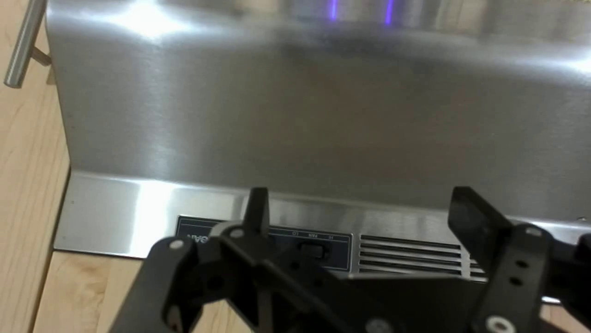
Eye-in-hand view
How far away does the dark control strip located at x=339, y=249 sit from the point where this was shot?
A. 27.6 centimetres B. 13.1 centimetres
A
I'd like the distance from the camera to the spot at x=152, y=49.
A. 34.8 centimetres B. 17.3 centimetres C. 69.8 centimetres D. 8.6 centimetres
B
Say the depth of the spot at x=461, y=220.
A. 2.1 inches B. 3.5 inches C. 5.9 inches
C
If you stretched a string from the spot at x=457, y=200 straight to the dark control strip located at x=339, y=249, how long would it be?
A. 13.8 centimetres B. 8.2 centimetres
A
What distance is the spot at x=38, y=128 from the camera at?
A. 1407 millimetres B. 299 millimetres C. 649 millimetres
B
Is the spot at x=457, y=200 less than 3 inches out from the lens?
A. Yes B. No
B
